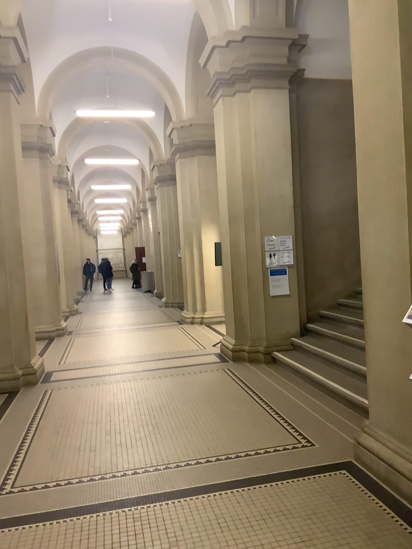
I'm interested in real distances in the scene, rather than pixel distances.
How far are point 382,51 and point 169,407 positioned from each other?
3712mm

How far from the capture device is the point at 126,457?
3646mm

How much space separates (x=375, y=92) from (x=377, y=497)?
8.45ft

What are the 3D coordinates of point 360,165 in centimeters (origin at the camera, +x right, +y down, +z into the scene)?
(107, -71, 312)

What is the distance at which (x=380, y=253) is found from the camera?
310 centimetres

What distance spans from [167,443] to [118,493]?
816mm

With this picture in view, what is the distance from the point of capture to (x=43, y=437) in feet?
13.5

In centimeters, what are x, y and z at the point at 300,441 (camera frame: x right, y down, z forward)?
(78, 142, 374)

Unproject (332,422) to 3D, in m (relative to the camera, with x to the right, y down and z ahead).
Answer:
(1.14, 1.38, 4.08)

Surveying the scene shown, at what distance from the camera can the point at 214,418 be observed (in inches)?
173

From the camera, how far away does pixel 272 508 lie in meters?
2.80

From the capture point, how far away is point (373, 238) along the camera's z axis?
3123 millimetres

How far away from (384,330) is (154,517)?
1907 mm

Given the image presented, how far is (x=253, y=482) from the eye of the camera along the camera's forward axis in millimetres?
3123

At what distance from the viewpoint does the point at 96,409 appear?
4785 mm

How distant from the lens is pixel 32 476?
3.40 m
